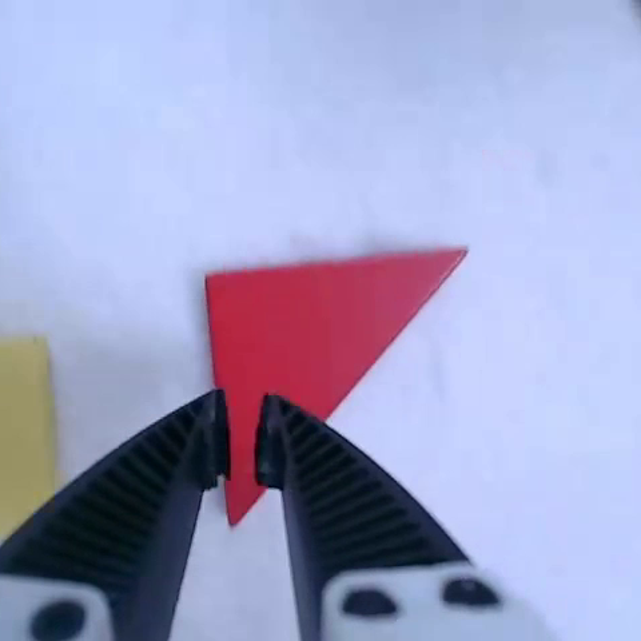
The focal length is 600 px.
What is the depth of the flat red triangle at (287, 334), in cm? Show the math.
Real size: about 5.0 cm
Endpoints: (215, 272), (352, 389)
Size in the image = sqrt((352 - 215)^2 + (389 - 272)^2) = 180 px
Distance from the camera = focal length * real size / size in the image = 600 * 5.0 / 180 = 16.7 cm
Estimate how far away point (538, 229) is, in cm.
16.0
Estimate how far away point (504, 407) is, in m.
0.167
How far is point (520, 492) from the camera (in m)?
0.170
